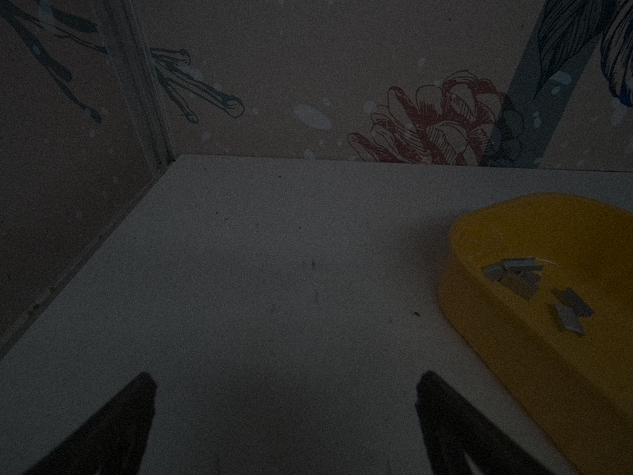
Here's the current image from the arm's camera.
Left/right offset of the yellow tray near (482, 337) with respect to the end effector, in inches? right: 5 inches
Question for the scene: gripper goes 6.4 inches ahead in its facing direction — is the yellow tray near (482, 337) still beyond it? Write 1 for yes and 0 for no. 0
